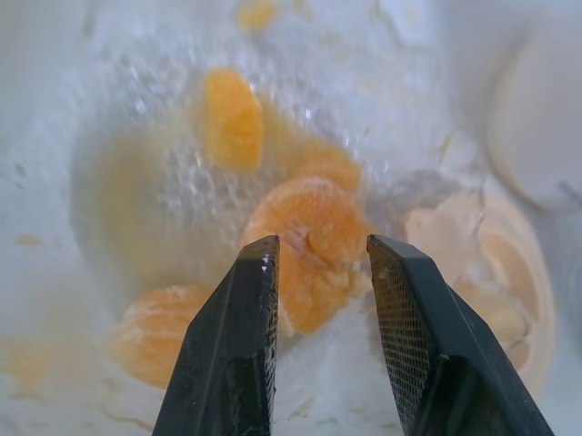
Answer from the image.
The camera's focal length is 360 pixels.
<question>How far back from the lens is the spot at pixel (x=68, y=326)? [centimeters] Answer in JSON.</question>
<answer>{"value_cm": 12.4}</answer>
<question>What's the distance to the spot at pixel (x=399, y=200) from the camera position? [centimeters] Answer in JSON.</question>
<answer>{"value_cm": 21.1}</answer>
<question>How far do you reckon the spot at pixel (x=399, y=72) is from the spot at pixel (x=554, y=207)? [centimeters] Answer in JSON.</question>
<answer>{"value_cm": 16.3}</answer>
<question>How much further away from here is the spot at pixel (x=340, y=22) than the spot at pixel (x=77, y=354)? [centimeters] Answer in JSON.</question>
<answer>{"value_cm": 9.6}</answer>
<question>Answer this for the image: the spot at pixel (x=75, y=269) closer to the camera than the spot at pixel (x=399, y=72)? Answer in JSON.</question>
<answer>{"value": true}</answer>
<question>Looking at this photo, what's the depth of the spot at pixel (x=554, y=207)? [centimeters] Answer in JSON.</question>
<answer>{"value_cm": 27.4}</answer>
